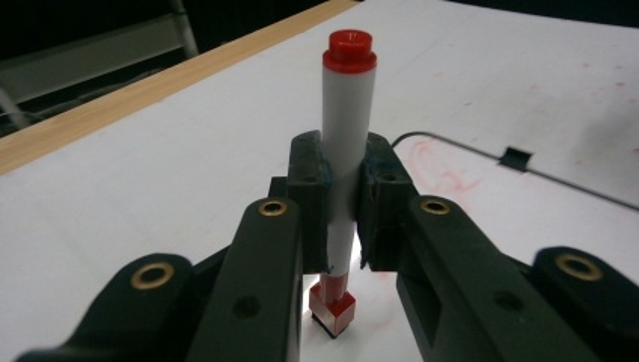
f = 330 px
Input: What distance separates pixel (336, 101) from the camera?
A. 26.7 cm B. 14.7 cm C. 8.1 cm
Output: C. 8.1 cm
Input: how far between pixel (336, 101) and the marker @ (345, 142)
A. 4.1 cm B. 1.2 cm C. 2.2 cm D. 7.8 cm
Output: B. 1.2 cm
Input: I need to know which of pixel (211, 92) and the marker @ (345, 142) is farther from the camera.
A. pixel (211, 92) B. the marker @ (345, 142)
Output: A. pixel (211, 92)
Input: i need the depth for pixel (317, 299)
A. 101.9 cm B. 50.5 cm C. 25.0 cm D. 12.4 cm
Output: D. 12.4 cm
Input: please estimate depth for pixel (498, 70)
A. 31.3 cm B. 48.7 cm
Output: A. 31.3 cm
Input: Give me the range from the camera to pixel (208, 15).
A. 38.4 cm B. 78.2 cm C. 158.9 cm D. 323.0 cm
Output: C. 158.9 cm
